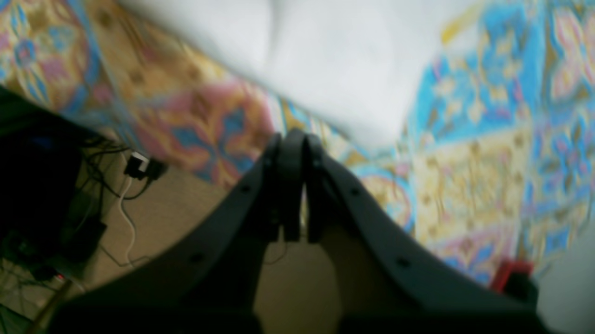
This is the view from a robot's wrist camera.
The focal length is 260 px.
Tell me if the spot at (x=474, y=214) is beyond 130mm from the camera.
Yep
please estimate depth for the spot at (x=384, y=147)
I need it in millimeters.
Roughly 178mm from the viewpoint.
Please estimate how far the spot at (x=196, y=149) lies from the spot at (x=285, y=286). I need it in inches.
I get 44.3in.
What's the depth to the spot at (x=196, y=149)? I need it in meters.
Somewhere near 0.164m.
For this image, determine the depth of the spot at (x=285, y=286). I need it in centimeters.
Looks like 114.7cm.
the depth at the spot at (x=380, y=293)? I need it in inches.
That's 2.3in.
